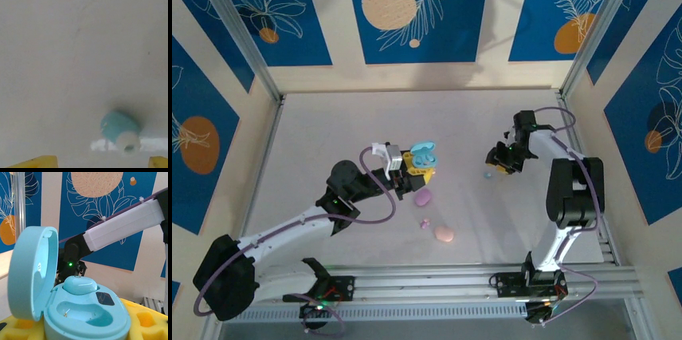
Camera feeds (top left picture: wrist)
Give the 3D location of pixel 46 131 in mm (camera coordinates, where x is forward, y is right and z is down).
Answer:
(175, -25, 31)

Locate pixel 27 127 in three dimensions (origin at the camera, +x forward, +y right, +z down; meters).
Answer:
(0.183, -0.040, 0.030)

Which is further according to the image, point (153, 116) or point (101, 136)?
point (101, 136)

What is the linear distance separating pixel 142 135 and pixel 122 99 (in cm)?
2.3

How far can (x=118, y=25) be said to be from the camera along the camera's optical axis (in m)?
0.121

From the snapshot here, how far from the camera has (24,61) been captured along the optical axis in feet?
0.526

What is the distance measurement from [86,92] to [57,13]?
0.151 feet

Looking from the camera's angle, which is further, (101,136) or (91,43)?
(101,136)

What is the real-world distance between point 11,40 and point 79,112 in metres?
0.060

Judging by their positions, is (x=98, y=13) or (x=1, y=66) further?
(x=1, y=66)

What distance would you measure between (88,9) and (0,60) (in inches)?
2.95

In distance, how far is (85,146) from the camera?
0.534ft

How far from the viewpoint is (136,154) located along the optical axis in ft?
0.478

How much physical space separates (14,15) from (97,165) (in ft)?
0.344

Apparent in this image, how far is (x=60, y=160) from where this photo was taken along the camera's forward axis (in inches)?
7.07

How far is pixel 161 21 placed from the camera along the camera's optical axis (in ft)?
0.364

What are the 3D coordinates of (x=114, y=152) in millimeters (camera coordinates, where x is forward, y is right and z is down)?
(153, 18, 40)

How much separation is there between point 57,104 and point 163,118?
0.212 feet

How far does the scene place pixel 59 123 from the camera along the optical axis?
166 mm

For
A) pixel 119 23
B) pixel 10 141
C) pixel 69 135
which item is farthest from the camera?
pixel 10 141

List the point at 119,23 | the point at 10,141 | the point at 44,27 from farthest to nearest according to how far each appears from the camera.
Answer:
1. the point at 10,141
2. the point at 44,27
3. the point at 119,23

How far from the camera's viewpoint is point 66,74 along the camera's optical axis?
0.486 feet

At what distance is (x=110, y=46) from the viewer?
0.128m
